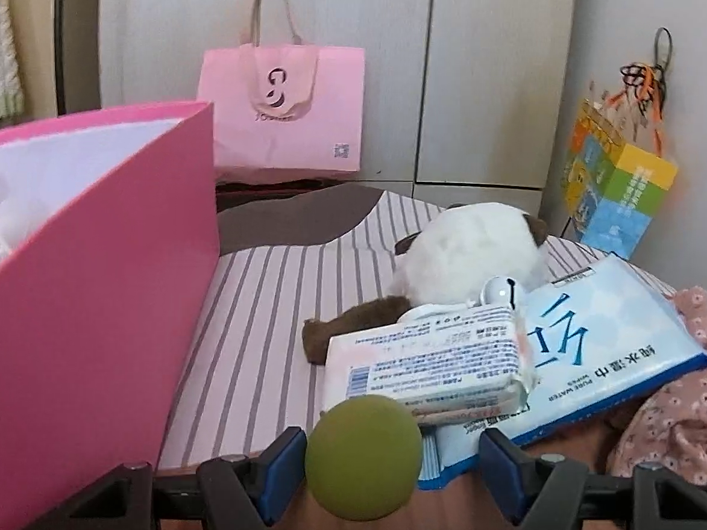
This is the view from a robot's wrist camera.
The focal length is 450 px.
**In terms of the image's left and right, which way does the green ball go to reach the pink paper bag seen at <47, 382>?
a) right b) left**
b) left

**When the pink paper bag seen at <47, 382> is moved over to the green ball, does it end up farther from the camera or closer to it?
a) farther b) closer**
a) farther

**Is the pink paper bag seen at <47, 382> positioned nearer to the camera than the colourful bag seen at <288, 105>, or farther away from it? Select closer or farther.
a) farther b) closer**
b) closer

